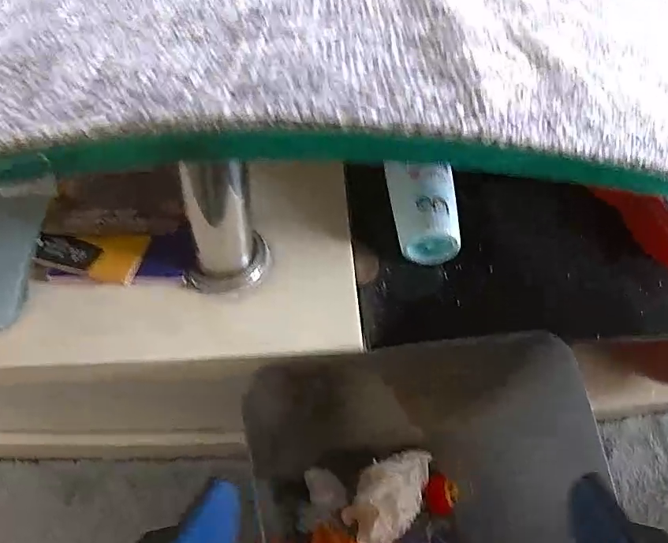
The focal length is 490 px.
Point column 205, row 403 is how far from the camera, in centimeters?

I'd estimate 30.8 centimeters.

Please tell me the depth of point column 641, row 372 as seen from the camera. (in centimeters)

Around 42.4 centimeters.

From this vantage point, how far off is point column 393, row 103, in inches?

Roughly 4.9 inches.

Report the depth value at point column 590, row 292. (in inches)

About 12.3 inches from the camera.

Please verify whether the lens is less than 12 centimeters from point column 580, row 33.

no

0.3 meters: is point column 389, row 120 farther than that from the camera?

no

